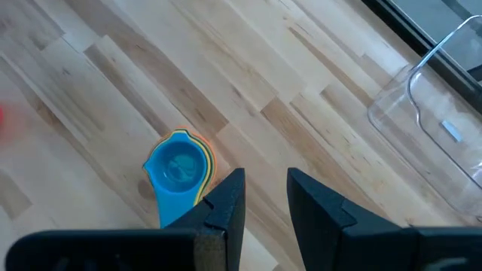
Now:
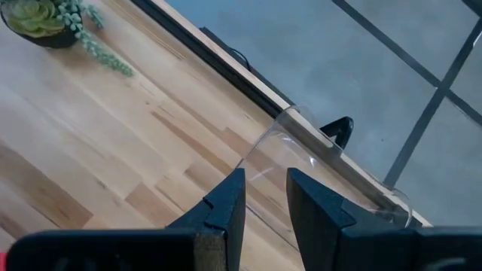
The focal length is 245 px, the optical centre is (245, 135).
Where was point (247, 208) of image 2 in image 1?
[383, 140]
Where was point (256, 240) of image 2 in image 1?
[391, 174]
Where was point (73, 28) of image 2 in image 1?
out of view
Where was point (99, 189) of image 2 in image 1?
[236, 97]
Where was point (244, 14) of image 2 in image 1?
out of view
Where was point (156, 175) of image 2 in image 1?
[291, 91]
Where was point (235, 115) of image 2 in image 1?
[374, 42]
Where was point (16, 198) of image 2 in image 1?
[159, 94]
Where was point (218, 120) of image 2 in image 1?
[356, 45]
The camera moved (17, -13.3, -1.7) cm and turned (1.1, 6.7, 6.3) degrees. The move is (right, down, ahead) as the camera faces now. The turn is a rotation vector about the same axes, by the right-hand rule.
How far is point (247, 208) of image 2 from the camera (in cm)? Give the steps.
Same point in image 1: (383, 140)
Lens distortion: small
With the camera's turn undone = (383, 140) rotated by (-1.1, -6.7, -6.3) degrees = (347, 131)
Shift in x = 347 - 247 = 100 px
Pixels from centre = 347 - 245 = 102 px
Depth = (focal length · move right - pixels from centre · move ahead) / shift = (245 · 17 - 102 · (-1.7)) / 100 = (4165 - (-173.4)) / 100 = 4338.4 / 100 = 43.4 cm
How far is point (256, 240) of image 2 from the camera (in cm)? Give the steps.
Same point in image 1: (391, 174)
Lens distortion: small
With the camera's turn undone = (391, 174) rotated by (-1.1, -6.7, -6.3) degrees = (358, 163)
Shift in x = 358 - 256 = 102 px
Pixels from centre = 358 - 245 = 113 px
Depth = (focal length · move right - pixels from centre · move ahead) / shift = (245 · 17 - 113 · (-1.7)) / 102 = (4165 - (-192.1)) / 102 = 4357.1 / 102 = 42.7 cm
